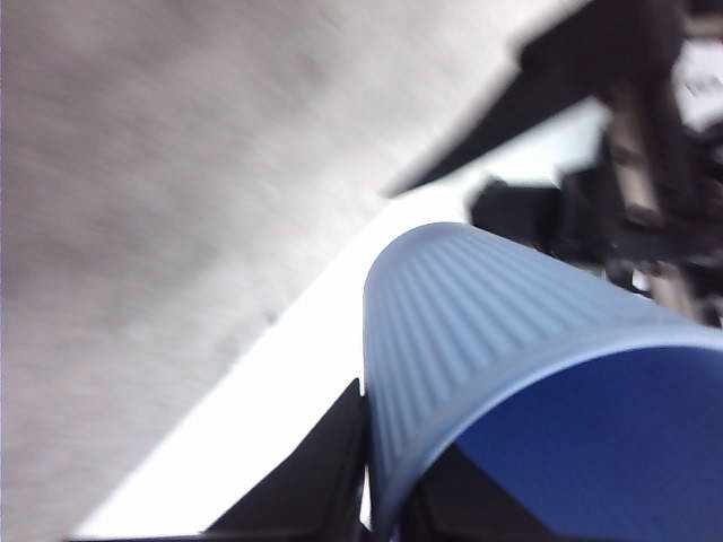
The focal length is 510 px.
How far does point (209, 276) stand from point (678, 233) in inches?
7.89

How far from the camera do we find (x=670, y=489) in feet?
0.373

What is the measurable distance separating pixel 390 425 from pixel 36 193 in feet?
0.509

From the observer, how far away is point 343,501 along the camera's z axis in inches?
3.17

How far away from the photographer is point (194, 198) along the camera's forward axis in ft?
0.736

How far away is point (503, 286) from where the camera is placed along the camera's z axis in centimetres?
9.4

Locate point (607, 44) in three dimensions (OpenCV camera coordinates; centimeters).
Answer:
(7.1, -6.9, 15.9)

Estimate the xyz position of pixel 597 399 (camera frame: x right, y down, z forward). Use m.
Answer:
(0.056, 0.033, 0.132)

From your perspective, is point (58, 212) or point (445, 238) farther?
point (58, 212)

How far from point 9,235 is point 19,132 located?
0.034 meters

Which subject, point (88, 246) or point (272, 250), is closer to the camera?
point (88, 246)

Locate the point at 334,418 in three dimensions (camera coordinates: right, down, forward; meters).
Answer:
(-0.008, 0.030, 0.103)

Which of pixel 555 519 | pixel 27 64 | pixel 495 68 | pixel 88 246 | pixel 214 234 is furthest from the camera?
pixel 495 68

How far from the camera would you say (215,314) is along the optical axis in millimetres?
242

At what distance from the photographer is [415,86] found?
1.161 ft

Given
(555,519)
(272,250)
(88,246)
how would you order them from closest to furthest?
1. (555,519)
2. (88,246)
3. (272,250)

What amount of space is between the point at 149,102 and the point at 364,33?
14.8 centimetres

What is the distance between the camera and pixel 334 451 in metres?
0.090

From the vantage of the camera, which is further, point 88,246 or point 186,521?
point 186,521

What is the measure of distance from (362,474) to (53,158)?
0.501 feet

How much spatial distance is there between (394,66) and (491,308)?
280mm

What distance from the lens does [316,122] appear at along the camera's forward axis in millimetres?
279

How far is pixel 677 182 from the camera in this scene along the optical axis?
0.630 feet
